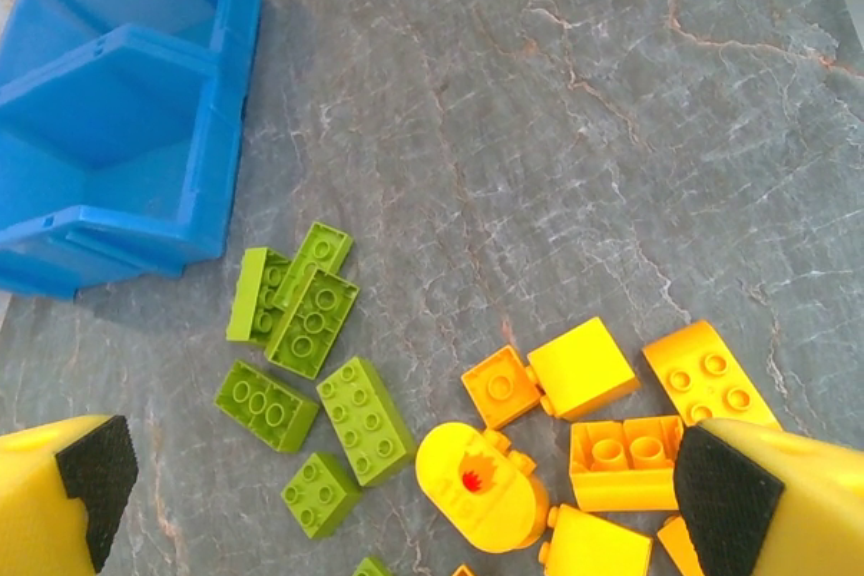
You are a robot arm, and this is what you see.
The fingertips would come level with the long green brick seen at column 371, row 430 after a forward move of 158mm.
The lateral shift required before the jaws line up with the long green brick seen at column 371, row 430 is 18mm to the left.
